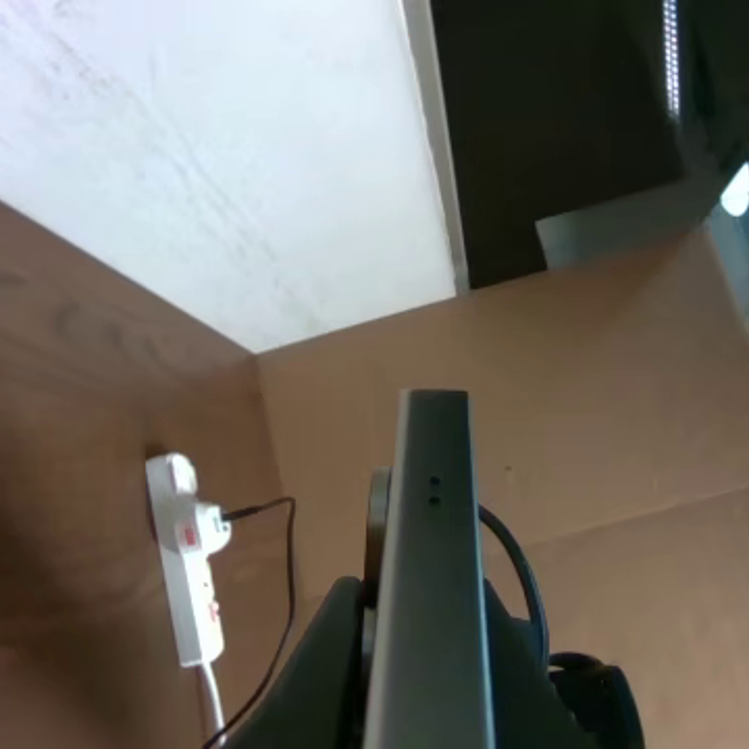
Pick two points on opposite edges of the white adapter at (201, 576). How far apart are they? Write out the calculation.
Physical size ≈ 20.5 cm
Opposite edges: (178, 454), (217, 656)
Size in the image = √((217 − 178)² + (656 − 454)²) = 206 px
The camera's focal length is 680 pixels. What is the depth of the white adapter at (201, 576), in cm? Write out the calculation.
Depth = focal length × physical size / size in the image = 680 × 20.5 / 206 = 67.7 cm
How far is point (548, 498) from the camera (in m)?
1.027
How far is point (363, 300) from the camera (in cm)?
103.3
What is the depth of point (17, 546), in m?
0.473
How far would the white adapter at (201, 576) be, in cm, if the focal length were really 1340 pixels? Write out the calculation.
Depth = focal length × physical size / size in the image = 1340 × 20.5 / 206 = 133.3 cm
